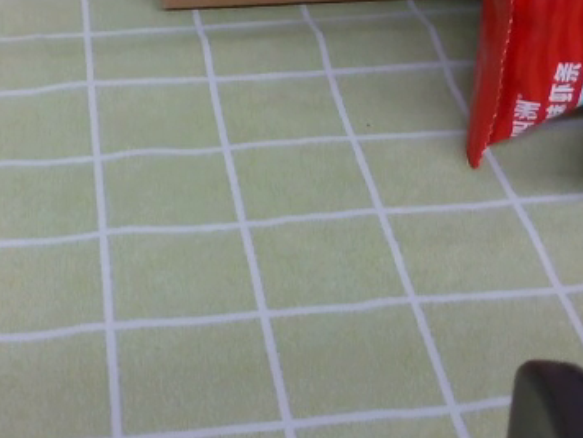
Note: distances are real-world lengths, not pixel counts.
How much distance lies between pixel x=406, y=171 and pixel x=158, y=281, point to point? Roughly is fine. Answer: Looks like 11 centimetres.
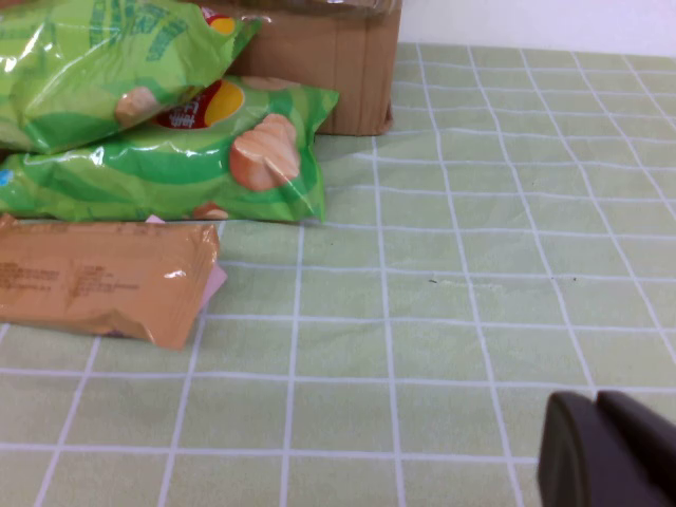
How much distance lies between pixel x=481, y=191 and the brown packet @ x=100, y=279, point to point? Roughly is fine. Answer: Looks like 25 centimetres.
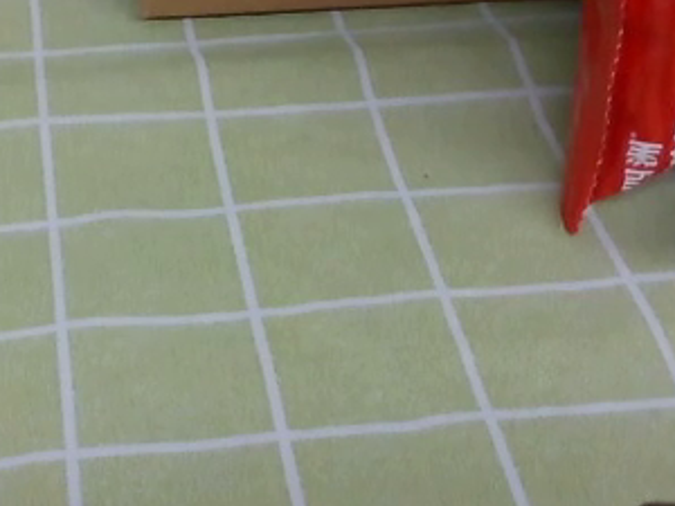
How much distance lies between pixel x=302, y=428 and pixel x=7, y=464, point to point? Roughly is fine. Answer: Looks like 7 centimetres.
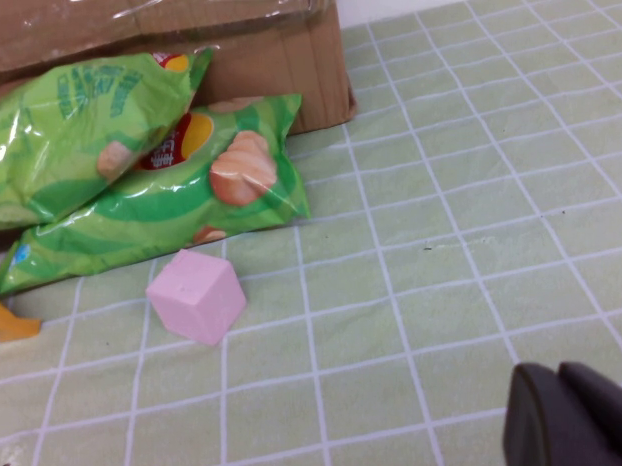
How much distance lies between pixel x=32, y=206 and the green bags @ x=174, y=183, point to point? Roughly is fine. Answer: Looks like 8 centimetres.
